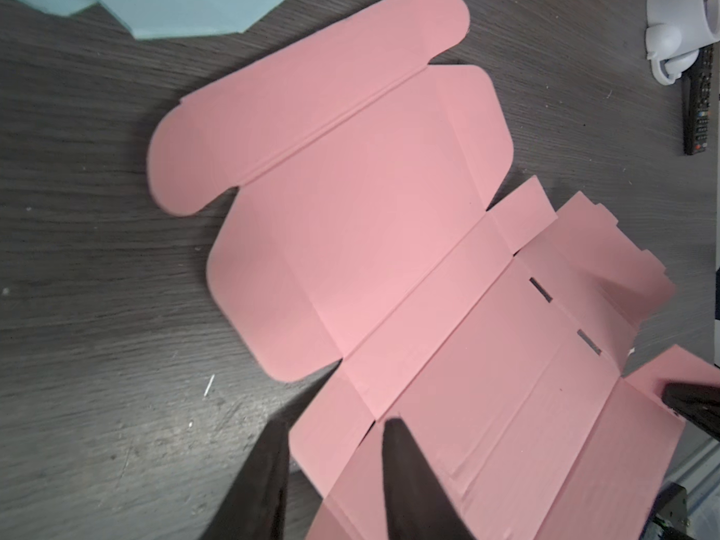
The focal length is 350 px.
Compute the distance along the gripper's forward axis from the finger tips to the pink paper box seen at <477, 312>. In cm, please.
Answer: About 11.7 centimeters
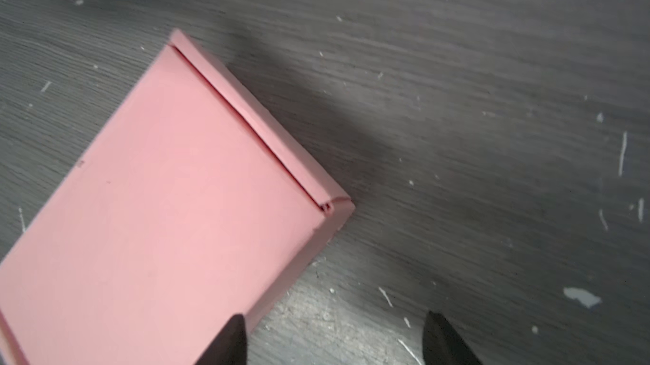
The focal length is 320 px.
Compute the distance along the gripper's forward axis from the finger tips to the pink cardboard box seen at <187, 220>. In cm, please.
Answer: About 3.9 centimeters
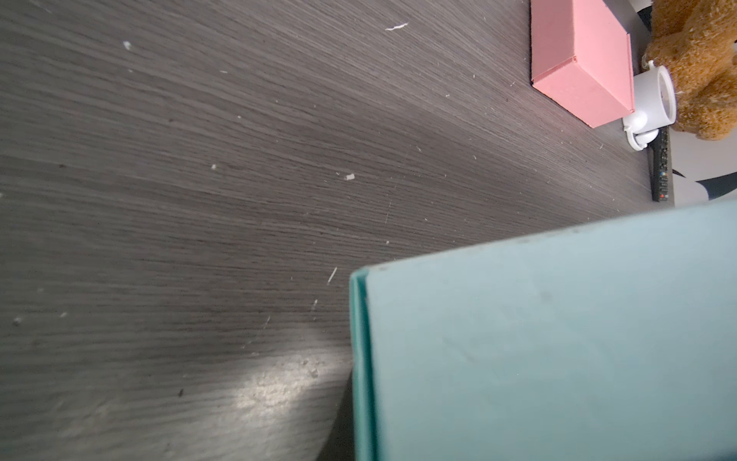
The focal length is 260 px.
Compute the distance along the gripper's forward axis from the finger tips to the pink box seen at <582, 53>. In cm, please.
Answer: About 23.1 centimeters
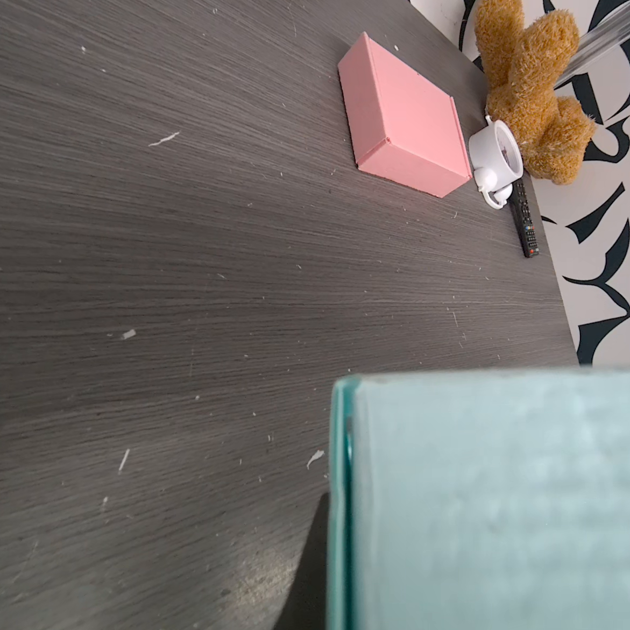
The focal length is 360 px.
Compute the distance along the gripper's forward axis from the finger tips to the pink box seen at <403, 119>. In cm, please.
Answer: About 32.1 centimeters
